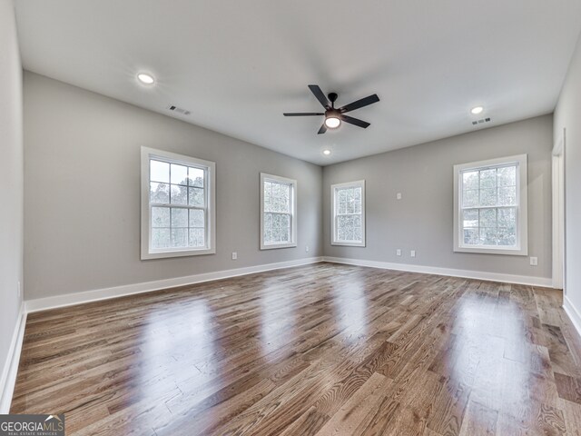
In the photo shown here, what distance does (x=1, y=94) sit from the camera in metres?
1.46

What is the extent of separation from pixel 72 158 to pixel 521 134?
6646 mm

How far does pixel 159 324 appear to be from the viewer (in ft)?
8.13

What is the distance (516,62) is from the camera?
272 centimetres

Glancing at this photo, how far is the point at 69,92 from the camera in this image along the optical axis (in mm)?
3168

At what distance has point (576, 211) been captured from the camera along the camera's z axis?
98.6 inches

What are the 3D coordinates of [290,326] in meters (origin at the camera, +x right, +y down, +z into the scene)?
(0.00, 1.04, 2.45)

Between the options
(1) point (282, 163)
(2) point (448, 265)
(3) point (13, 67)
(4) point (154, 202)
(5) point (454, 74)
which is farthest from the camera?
(1) point (282, 163)

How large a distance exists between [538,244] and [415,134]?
2657 millimetres

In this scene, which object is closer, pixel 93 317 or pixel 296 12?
pixel 296 12

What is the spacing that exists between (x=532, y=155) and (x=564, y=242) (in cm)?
179

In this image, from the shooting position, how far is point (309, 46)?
2.49 m

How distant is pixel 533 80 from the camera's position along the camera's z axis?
3055 millimetres

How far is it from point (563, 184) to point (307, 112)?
11.1 ft

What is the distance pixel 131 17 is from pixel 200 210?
281 centimetres

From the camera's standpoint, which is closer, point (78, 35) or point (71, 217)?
point (78, 35)

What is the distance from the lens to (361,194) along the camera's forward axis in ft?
20.5

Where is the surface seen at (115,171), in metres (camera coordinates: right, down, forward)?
(-2.41, -0.65, 3.51)

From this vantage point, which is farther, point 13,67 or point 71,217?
point 71,217

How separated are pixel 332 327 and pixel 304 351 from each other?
0.54 meters

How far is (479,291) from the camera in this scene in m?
3.73

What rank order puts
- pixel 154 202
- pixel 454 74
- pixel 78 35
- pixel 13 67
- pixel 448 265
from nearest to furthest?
1. pixel 13 67
2. pixel 78 35
3. pixel 454 74
4. pixel 154 202
5. pixel 448 265

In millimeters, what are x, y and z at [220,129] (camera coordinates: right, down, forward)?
(-1266, -1593, 4578)
